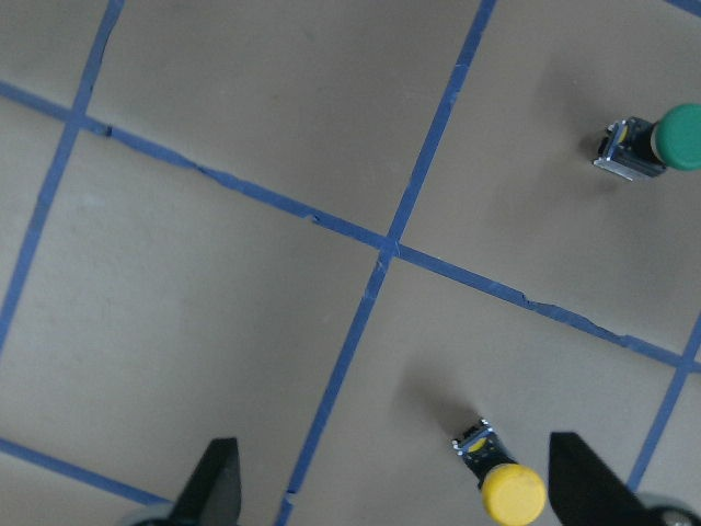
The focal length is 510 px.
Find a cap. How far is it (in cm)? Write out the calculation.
Location: (677, 130)
Endpoints: (677, 106), (677, 168)
Span in the image = 168 − 106 = 62 px
Physical span ≈ 3.4 cm
Depth = focal length × physical span / span in the image = 510 × 3.4 / 62 = 28.0 cm
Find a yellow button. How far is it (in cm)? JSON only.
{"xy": [515, 493], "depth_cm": 30.2}
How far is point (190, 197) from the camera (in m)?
0.363
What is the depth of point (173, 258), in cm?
36.7
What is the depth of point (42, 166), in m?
0.359
